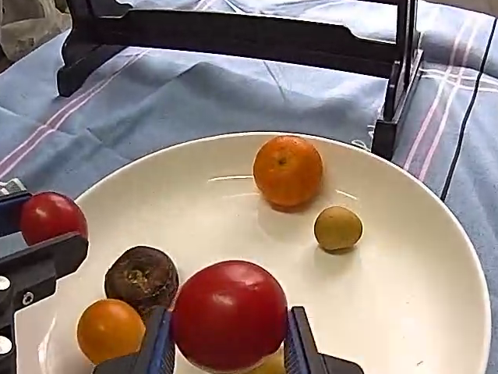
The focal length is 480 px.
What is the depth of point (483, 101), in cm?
38.6
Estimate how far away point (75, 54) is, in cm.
49.1
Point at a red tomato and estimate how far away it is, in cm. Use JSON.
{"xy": [228, 322], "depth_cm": 10.7}
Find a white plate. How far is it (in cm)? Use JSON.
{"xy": [402, 304], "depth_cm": 24.6}
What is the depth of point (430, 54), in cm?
45.0
